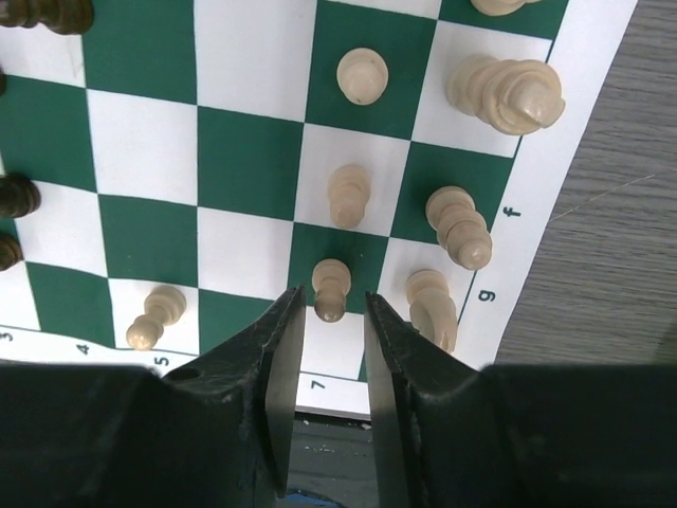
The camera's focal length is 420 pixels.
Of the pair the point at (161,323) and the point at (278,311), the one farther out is the point at (161,323).
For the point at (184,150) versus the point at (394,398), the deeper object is the point at (184,150).
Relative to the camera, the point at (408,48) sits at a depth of 0.13 m.
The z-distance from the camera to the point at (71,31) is 0.12 m.
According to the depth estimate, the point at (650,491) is 0.03 m from the camera.
